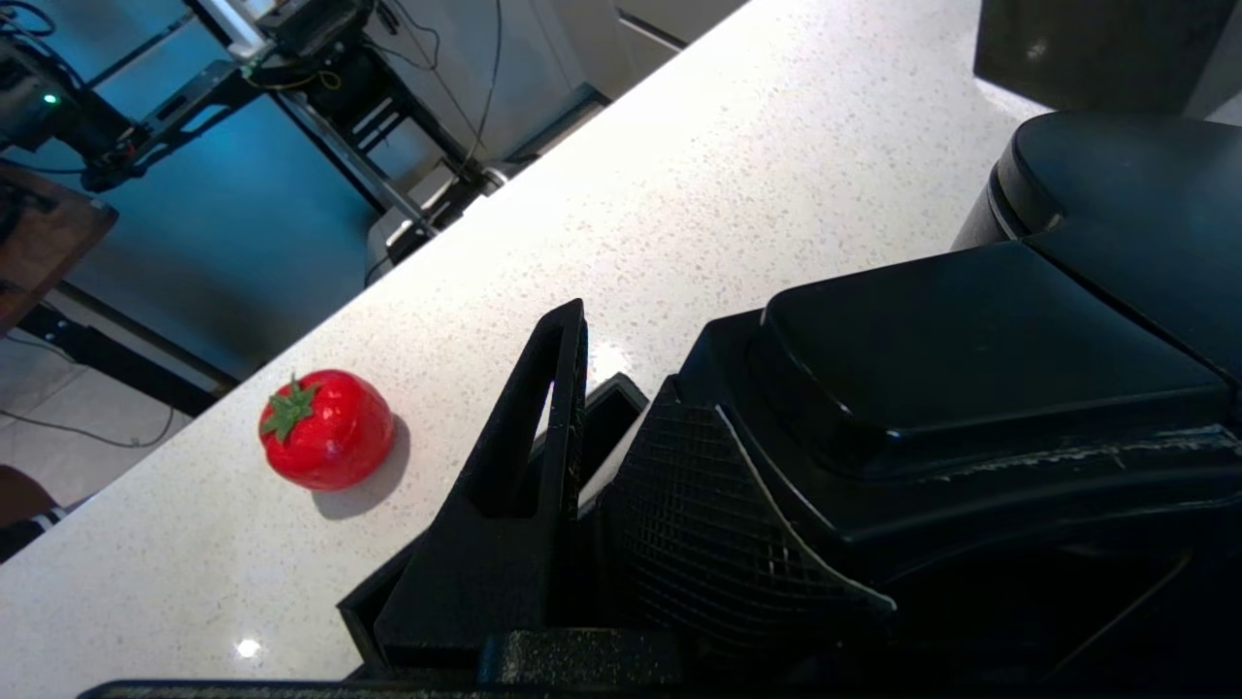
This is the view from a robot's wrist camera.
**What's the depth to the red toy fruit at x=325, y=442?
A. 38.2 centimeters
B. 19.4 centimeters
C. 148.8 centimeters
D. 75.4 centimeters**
A

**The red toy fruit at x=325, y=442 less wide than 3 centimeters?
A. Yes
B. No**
B

